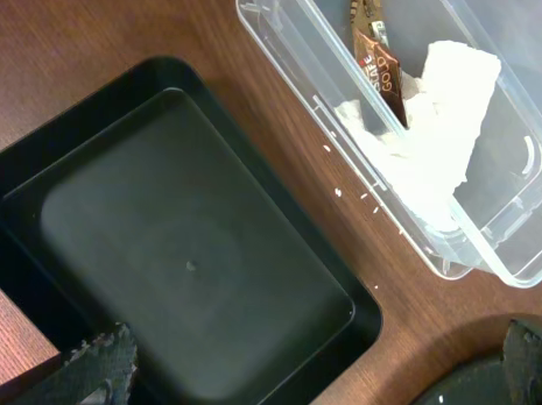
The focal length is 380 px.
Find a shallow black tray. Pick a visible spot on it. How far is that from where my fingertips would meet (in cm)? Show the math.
Where the fingertips would meet: pixel (318, 342), depth ≈ 9.5 cm
Shallow black tray: pixel (128, 220), depth ≈ 29.7 cm
Forward = object depth − fingertip depth = 29.7 − 9.5 = 20.2 cm
Right of the fingertips ≈ -15.2 cm
Down from the fingertips ≈ -2.4 cm
Total distance = √(forward² + right² + down²) = √(20.2² + (-15.2)² + (-2.4)²) = 25.4 cm
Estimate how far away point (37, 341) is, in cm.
27.8
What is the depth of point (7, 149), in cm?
24.5
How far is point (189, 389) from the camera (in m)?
0.30
